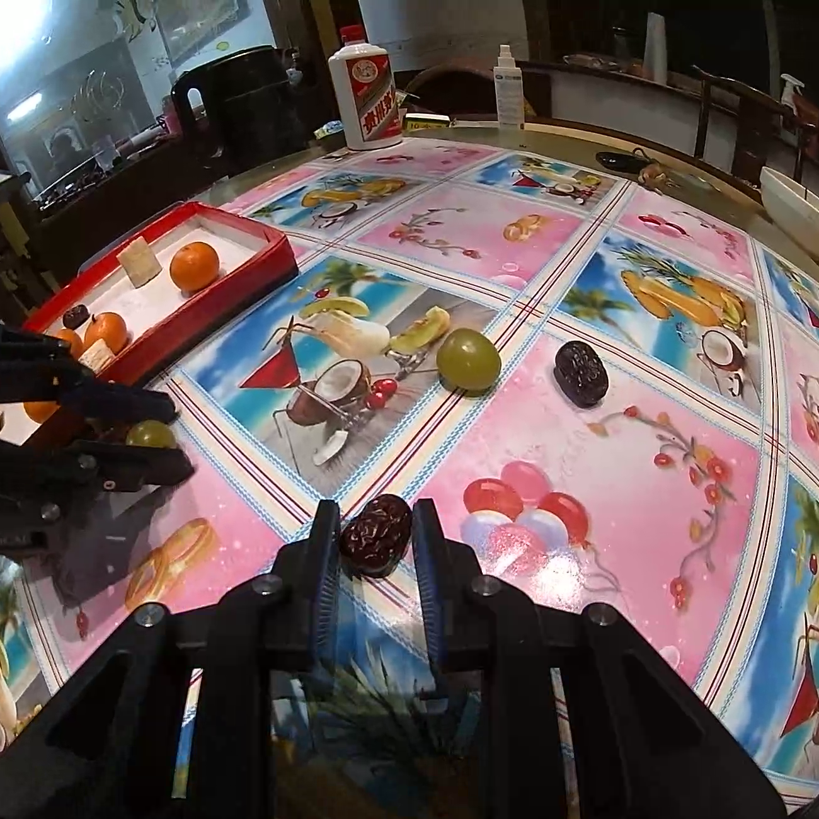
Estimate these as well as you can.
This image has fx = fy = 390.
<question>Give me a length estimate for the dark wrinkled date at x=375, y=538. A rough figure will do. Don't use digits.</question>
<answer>three centimetres</answer>
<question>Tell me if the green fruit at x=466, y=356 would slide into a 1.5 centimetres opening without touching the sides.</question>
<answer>no</answer>
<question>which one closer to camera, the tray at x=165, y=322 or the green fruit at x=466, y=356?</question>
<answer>the green fruit</answer>
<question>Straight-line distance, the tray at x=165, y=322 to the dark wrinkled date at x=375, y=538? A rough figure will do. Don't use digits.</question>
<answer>sixteen centimetres</answer>
